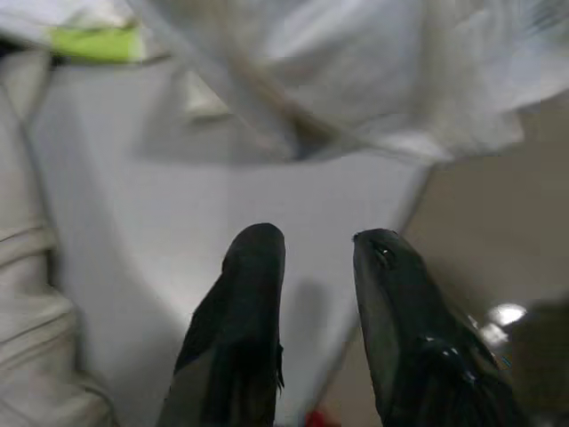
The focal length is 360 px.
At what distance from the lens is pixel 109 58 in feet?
0.82

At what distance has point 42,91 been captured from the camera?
0.821 ft

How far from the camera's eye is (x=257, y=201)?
0.606ft

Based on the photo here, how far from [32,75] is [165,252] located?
17.9 centimetres

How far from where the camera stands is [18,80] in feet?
0.80

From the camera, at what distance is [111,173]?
218 mm

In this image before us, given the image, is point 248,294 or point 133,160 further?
point 133,160

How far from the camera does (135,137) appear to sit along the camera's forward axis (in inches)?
8.76

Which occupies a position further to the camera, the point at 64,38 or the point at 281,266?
the point at 64,38

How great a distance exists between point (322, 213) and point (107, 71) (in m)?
0.19

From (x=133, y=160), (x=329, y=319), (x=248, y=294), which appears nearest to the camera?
(x=248, y=294)

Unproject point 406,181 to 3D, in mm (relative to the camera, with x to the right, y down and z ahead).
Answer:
(57, -16, 170)

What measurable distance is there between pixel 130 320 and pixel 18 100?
15.2 centimetres

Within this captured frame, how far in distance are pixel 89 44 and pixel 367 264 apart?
0.886 feet

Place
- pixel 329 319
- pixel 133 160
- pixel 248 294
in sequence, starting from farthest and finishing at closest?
pixel 133 160 > pixel 329 319 > pixel 248 294

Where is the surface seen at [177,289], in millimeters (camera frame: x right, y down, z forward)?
(-56, 38, 182)

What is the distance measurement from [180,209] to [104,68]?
13.6cm

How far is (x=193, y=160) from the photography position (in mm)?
204

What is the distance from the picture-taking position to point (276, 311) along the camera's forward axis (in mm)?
72

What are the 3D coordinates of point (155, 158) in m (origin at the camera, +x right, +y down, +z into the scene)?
(-0.078, -0.033, 0.212)

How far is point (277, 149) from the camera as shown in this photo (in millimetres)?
189

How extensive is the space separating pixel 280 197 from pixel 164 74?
124 millimetres

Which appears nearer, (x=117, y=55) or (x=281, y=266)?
(x=281, y=266)
